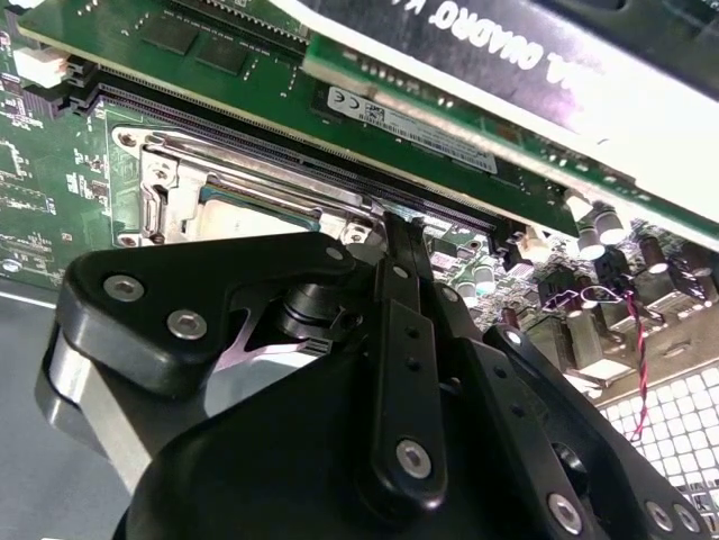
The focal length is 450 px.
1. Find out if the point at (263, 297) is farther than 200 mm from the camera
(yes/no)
no
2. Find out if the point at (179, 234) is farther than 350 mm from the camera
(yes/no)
no
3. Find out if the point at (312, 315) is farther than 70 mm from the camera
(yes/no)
yes
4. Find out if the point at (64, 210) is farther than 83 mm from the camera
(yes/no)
yes
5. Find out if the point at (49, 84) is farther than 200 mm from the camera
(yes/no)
no
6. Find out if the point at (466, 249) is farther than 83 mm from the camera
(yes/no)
yes
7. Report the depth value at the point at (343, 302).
Roughly 113 mm from the viewpoint.
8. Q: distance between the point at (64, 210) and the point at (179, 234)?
Approximately 48 mm.
